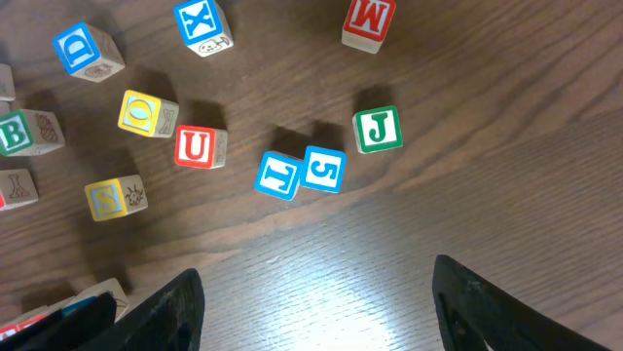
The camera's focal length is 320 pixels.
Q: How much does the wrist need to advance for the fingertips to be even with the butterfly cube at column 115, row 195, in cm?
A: Approximately 14.5 centimeters.
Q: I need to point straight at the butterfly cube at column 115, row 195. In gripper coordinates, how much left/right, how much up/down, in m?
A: It's 0.153 meters left and 0.047 meters down.
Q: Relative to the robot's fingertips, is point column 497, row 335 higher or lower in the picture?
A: Point column 497, row 335 is lower in the picture.
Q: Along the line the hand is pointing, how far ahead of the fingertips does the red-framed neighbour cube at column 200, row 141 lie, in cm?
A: 15.4 centimeters in the pointing direction.
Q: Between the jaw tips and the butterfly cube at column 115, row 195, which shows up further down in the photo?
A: The jaw tips are further down in the photo.
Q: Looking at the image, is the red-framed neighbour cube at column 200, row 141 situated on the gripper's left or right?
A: From what I can see, left.
